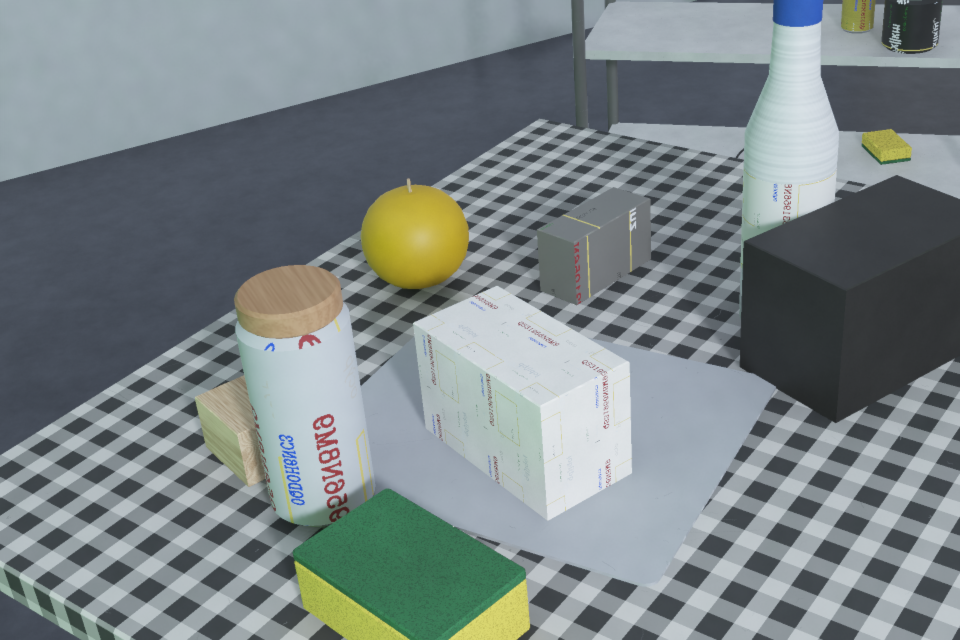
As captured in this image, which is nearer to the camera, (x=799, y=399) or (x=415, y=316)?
(x=799, y=399)

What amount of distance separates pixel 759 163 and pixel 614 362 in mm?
195

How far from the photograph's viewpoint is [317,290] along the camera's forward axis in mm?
686

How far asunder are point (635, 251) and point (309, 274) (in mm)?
343

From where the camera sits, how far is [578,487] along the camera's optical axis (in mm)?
736

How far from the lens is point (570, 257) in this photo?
3.022 feet

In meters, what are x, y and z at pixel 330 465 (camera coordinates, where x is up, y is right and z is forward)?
(-0.081, -0.083, 0.716)

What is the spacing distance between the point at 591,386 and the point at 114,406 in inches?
13.82

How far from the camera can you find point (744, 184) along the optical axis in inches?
33.57

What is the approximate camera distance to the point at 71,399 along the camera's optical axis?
2289 millimetres

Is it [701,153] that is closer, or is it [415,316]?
[415,316]

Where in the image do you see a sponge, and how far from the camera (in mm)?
(409, 577), 643 mm

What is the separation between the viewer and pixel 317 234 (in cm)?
277.7

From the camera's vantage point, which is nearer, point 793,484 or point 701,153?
point 793,484

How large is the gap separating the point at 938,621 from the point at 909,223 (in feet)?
0.884

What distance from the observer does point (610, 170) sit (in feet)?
3.728

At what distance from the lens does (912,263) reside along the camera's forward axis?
77.1 centimetres

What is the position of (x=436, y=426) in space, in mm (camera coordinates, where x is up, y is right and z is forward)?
(-67, -27, 804)
